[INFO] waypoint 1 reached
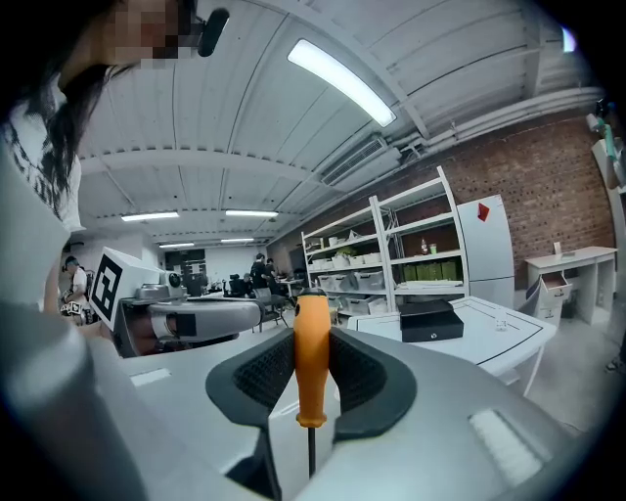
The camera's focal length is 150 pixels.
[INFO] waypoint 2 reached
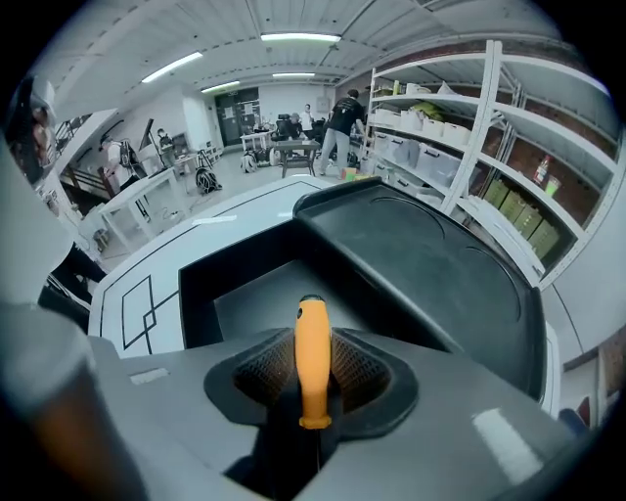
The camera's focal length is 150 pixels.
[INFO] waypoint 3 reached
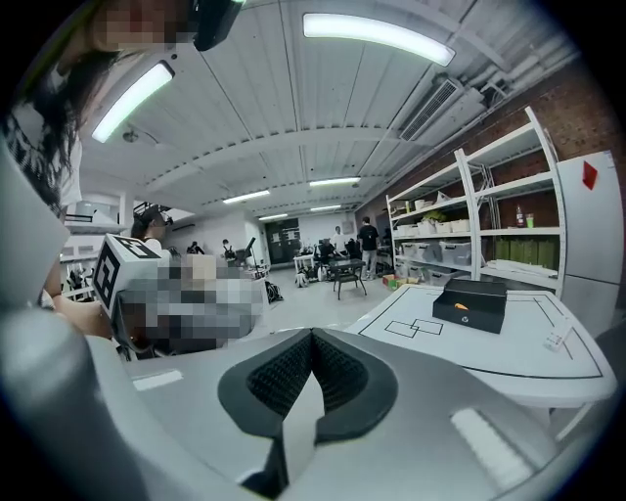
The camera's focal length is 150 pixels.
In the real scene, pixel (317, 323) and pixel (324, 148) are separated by 313cm, point to point.
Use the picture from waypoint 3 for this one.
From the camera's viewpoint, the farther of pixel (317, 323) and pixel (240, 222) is pixel (240, 222).
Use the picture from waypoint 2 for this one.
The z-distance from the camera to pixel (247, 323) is 15cm.
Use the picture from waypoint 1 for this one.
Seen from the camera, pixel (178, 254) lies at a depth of 454cm.
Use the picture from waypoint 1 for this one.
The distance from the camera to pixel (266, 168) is 217cm.
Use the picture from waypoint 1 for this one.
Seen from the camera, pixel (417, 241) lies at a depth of 213cm.
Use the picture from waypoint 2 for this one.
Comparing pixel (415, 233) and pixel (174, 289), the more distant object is pixel (174, 289).
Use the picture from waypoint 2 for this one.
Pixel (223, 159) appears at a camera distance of 419cm.
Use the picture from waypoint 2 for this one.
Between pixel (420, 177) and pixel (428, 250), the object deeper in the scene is pixel (420, 177).
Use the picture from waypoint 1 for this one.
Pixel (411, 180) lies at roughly 210cm from the camera.
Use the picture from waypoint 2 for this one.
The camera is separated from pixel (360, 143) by 301cm.
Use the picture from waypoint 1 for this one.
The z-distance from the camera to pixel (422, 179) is 195cm.
